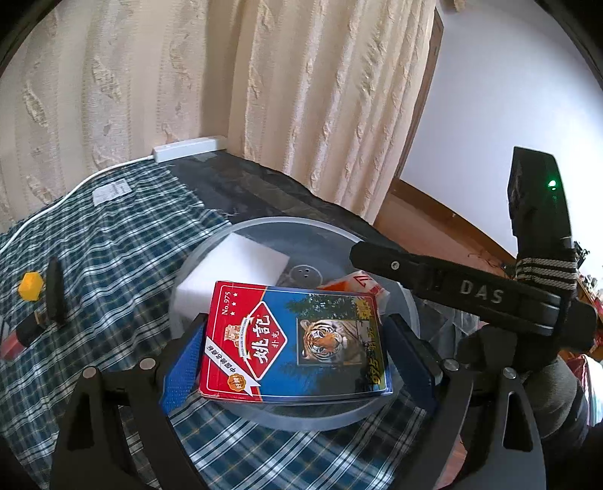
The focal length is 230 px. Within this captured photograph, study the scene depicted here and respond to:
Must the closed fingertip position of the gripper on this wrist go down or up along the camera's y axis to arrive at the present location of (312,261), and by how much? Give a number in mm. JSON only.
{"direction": "up", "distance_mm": 24}

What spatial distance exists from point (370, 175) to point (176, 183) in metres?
1.143

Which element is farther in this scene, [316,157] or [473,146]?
[473,146]

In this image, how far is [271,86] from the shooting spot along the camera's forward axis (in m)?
0.478

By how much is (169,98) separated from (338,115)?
56.5 cm

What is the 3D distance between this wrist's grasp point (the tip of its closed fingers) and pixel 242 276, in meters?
0.056

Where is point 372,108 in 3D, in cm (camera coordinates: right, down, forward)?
(35.5, -67.4, 89.5)

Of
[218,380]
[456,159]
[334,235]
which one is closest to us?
[218,380]

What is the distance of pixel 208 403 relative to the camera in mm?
140

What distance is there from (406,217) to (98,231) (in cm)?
230.1

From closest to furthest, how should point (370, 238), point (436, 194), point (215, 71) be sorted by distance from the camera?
point (370, 238)
point (215, 71)
point (436, 194)

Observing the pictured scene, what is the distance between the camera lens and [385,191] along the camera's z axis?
1.385 meters

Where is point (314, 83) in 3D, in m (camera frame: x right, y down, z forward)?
(0.052, -0.509, 0.563)

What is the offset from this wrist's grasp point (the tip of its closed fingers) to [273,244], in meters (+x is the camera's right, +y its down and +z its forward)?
(-0.028, -0.044, 0.148)

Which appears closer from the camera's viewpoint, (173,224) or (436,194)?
(173,224)

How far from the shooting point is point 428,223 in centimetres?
209.2

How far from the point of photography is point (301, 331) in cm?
10.3

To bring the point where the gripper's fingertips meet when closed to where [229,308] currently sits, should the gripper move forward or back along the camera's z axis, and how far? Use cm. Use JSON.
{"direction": "back", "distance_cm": 2.6}

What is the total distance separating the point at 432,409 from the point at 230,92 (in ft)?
1.979

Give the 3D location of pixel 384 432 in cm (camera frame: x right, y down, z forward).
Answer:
(7.2, 14.9, 13.8)

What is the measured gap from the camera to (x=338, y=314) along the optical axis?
111 mm

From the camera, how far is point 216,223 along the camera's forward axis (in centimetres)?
29.2

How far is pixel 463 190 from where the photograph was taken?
6.210 feet

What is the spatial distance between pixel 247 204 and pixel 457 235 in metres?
2.524

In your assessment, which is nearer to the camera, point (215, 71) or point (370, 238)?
point (370, 238)

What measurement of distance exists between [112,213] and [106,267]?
0.401ft

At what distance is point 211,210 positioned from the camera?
1.010 ft
